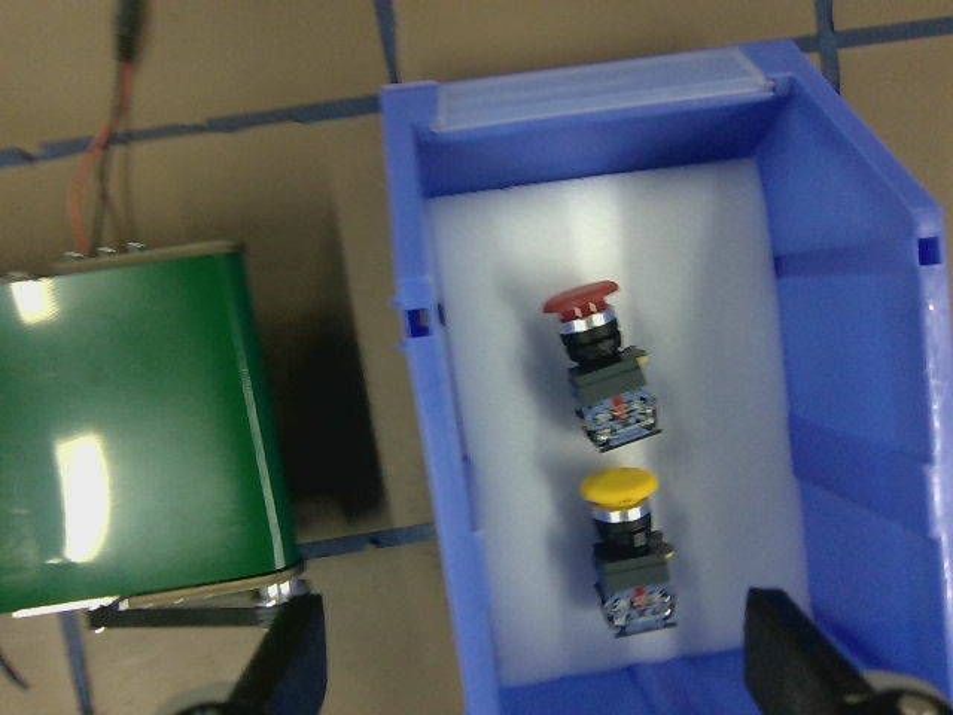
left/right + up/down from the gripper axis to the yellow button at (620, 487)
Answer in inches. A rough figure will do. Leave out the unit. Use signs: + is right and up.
[2, -1]
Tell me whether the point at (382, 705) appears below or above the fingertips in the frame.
below
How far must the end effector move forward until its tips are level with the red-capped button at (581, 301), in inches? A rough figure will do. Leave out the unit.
7
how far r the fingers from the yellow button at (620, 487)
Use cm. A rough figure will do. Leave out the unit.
19
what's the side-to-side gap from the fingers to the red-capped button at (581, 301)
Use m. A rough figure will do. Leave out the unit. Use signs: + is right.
0.04
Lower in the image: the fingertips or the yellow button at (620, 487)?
the fingertips
